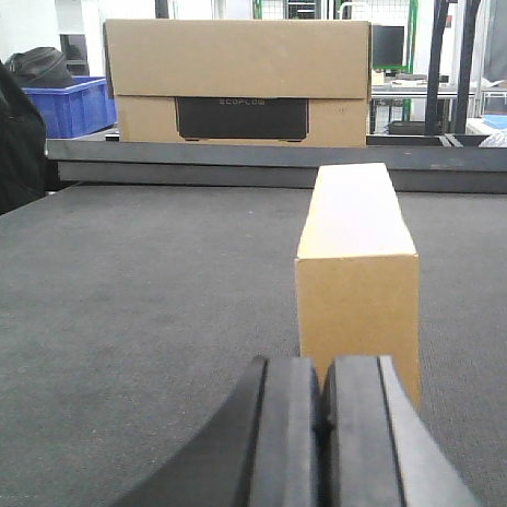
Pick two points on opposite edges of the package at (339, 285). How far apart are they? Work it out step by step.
True size ≈ 5.4 cm
Edge pixels: (295, 286), (419, 285)
Apparent size = sqrt((419 - 295)^2 + (286 - 285)^2) = 124 px
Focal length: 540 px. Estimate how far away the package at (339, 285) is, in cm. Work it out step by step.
Depth = focal length * true size / apparent size = 540 * 5.4 / 124 = 23.5 cm
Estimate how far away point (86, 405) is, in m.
0.384
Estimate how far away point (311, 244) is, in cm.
24.4
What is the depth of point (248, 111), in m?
1.000
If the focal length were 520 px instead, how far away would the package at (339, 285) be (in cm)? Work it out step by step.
Depth = focal length * true size / apparent size = 520 * 5.4 / 124 = 22.6 cm
